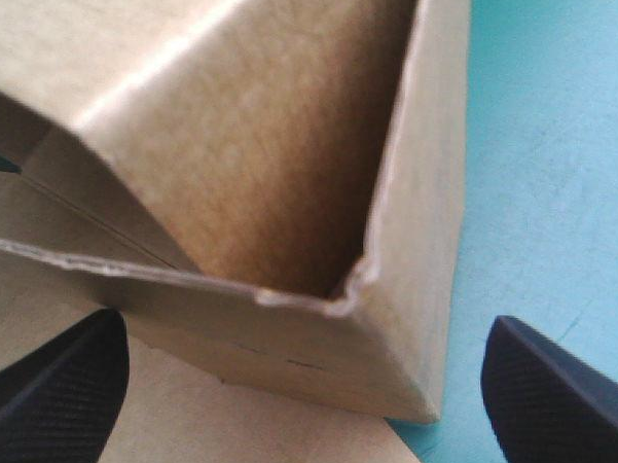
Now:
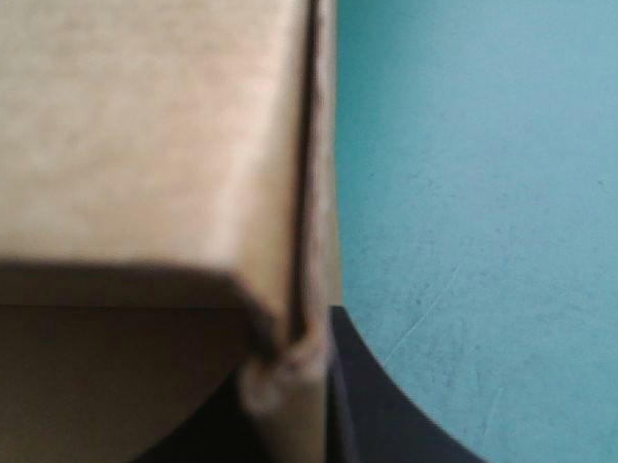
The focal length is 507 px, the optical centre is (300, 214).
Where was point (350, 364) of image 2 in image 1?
on the gripper
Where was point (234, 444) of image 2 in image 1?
on the gripper
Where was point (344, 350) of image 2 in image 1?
on the gripper
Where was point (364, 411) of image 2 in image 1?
on the gripper
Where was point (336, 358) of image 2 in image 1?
on the gripper
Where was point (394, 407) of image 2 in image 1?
on the gripper
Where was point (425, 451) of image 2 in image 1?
on the gripper
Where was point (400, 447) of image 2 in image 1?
on the gripper
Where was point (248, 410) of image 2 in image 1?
on the gripper
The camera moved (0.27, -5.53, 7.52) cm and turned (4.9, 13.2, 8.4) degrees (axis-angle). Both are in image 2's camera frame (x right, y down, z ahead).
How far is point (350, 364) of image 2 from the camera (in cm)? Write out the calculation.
Match in image 1: it moves with the camera, so can't triangulate
Depth ≈ 9.3 cm
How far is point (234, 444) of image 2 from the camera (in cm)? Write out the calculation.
Match in image 1: it moves with the camera, so can't triangulate
Depth ≈ 6.8 cm
